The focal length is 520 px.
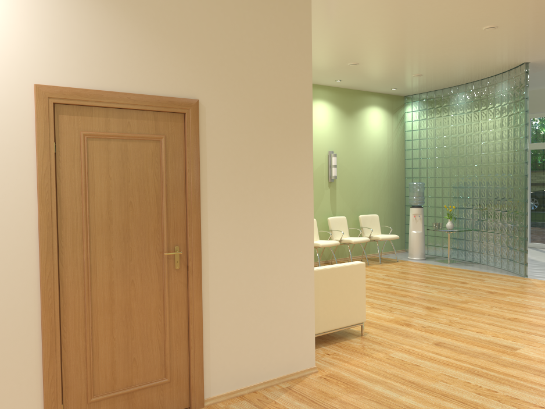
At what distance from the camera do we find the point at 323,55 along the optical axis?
7.35m

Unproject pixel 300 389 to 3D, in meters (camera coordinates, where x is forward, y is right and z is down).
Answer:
(3.87, 0.21, 1.39)

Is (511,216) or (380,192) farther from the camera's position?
(380,192)

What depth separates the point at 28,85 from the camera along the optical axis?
2886 mm

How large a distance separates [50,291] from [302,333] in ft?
6.49

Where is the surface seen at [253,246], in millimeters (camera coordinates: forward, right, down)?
(3818, -144, 314)

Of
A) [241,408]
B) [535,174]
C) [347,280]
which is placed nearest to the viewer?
[241,408]

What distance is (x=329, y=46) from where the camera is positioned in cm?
688

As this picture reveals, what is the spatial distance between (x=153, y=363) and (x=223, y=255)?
855 millimetres

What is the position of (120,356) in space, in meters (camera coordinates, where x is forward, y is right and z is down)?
(3.25, -0.95, 0.95)

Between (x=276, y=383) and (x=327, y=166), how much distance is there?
6.24 m

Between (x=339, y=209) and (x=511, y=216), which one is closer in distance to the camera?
(x=511, y=216)

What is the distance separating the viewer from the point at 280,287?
3.98 meters

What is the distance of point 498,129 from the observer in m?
8.83

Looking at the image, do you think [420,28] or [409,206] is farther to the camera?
[409,206]

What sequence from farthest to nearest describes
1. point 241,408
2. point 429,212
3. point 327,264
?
point 429,212, point 327,264, point 241,408

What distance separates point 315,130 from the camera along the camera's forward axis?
9550mm

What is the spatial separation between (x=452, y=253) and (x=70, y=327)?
8.48m

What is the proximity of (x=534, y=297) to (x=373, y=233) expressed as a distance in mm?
3747

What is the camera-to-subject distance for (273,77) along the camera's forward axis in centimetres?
389

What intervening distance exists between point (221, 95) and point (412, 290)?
15.6 ft

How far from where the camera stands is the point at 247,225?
3781mm

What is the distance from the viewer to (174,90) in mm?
3411
